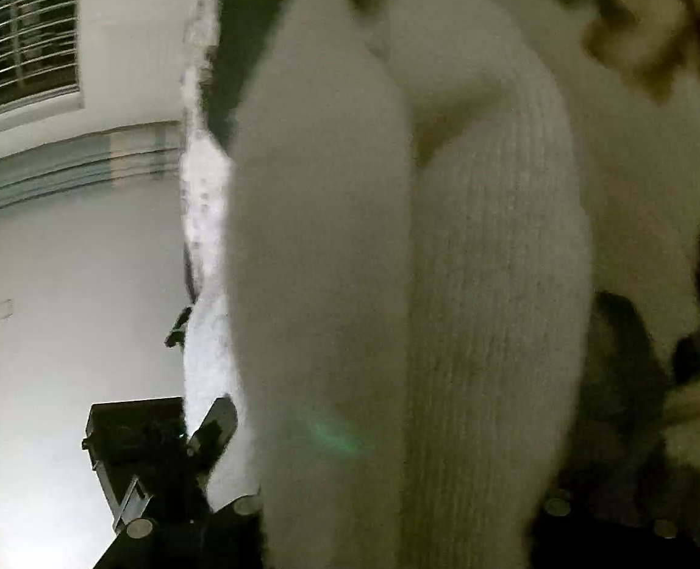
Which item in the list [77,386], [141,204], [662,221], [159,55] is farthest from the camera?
[141,204]

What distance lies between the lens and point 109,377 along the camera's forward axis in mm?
1636

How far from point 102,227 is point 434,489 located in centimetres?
226.0

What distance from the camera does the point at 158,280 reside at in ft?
6.184

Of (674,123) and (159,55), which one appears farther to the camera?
(159,55)

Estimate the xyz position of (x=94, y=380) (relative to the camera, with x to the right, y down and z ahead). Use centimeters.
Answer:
(-136.1, 43.9, 159.1)

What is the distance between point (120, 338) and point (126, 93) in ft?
4.049

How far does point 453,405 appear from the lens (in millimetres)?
72

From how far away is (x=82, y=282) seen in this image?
5.482 feet

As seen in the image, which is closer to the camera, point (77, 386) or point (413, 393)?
point (413, 393)

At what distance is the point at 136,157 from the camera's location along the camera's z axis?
1.745m

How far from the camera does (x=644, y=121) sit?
88 millimetres

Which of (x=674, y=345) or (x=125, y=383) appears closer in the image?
(x=674, y=345)

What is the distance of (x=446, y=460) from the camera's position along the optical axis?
7.0cm

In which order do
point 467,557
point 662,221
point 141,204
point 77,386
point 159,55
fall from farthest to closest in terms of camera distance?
point 141,204, point 77,386, point 159,55, point 662,221, point 467,557

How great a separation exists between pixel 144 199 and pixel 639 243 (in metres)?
2.295

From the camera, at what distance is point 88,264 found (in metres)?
1.704

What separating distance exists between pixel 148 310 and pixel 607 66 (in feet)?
6.905

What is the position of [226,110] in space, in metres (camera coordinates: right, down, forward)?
(-0.126, -0.174, 0.332)

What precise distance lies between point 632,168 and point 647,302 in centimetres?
4.6

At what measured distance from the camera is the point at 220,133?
363 millimetres

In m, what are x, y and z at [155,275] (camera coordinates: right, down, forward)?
(-1.076, -0.076, 1.880)

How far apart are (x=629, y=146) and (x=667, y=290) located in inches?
1.96
